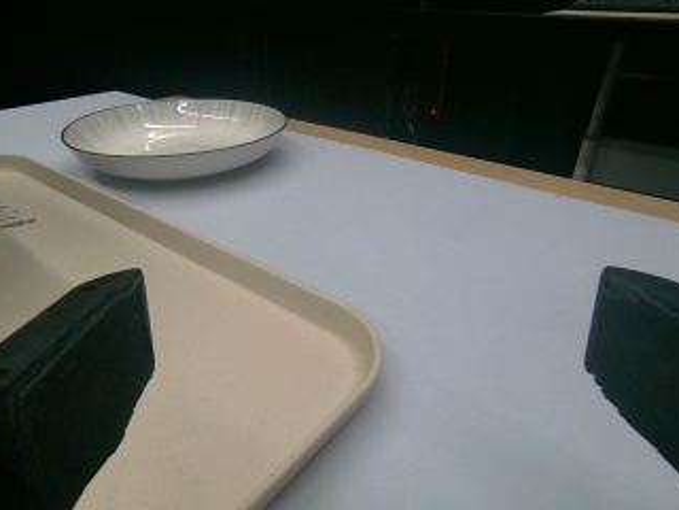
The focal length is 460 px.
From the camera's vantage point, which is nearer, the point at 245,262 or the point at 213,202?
the point at 245,262

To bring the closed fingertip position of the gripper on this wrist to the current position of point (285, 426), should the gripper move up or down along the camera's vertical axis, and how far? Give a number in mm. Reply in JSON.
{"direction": "down", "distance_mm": 50}

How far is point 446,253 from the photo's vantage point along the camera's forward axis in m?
0.263

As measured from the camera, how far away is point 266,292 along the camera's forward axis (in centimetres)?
21.6

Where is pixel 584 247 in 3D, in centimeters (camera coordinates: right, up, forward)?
(14.3, 0.4, 27.4)

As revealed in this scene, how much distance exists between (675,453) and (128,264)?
23.6 centimetres

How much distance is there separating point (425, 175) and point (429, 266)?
0.445ft

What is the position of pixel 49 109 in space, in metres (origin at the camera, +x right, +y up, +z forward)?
(-0.329, 0.165, 0.509)

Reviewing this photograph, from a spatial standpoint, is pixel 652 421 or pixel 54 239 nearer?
pixel 652 421

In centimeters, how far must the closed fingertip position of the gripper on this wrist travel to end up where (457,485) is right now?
7.6

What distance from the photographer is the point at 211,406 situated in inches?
6.38

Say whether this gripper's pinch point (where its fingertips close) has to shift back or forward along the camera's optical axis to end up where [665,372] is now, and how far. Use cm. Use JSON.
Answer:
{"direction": "back", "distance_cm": 3.5}

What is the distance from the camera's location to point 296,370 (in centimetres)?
17.8

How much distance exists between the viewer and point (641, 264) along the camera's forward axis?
0.852ft

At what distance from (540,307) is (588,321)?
21mm

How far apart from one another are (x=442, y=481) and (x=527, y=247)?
16.7 centimetres

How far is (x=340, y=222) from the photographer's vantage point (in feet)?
0.964

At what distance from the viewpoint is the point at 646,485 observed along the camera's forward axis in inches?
5.71

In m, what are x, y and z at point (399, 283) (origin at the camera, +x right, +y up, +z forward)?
(0.031, -0.015, 0.237)

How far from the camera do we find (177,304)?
0.212 m

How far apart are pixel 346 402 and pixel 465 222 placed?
0.181 m

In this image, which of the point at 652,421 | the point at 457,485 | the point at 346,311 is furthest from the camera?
the point at 346,311

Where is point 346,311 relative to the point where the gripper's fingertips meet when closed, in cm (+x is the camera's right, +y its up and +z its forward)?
(-0.2, -1.5, 7.8)

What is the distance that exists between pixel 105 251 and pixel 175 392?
0.120 metres

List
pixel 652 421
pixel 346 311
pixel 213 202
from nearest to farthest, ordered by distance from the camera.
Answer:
1. pixel 652 421
2. pixel 346 311
3. pixel 213 202

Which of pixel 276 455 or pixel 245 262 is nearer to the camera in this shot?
pixel 276 455

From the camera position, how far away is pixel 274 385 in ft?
0.563
